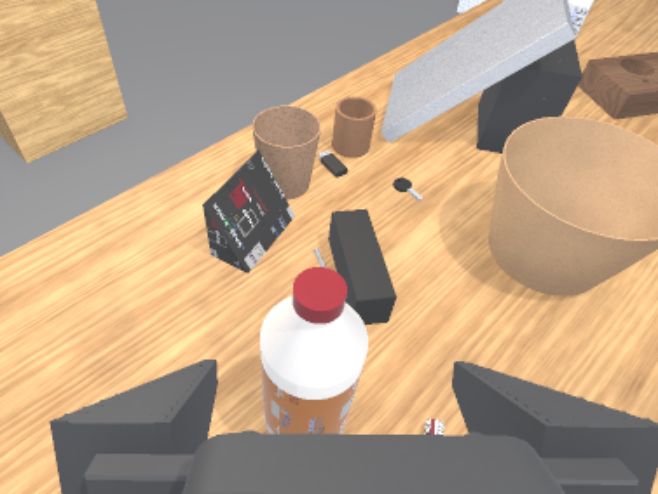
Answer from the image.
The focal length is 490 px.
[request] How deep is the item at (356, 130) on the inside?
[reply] 50 millimetres
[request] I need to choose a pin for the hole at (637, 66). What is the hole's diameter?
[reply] 45 millimetres
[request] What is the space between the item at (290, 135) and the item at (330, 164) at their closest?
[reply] 26 millimetres
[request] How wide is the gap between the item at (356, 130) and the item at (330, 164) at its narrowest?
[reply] 10 millimetres
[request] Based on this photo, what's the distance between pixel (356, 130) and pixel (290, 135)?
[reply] 80 millimetres
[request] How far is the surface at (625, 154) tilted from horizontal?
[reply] 80 deg
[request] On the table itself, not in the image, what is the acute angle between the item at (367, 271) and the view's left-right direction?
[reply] 79 deg
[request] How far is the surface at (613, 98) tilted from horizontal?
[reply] 90 deg
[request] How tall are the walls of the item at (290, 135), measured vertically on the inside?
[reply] 71 millimetres
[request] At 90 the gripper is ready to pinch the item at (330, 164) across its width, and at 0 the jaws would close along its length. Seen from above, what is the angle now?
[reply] 59 deg
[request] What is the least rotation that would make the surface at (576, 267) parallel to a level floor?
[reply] 77 deg
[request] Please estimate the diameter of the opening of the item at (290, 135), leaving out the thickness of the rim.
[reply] 69 millimetres
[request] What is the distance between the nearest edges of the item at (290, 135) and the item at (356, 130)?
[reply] 51 millimetres
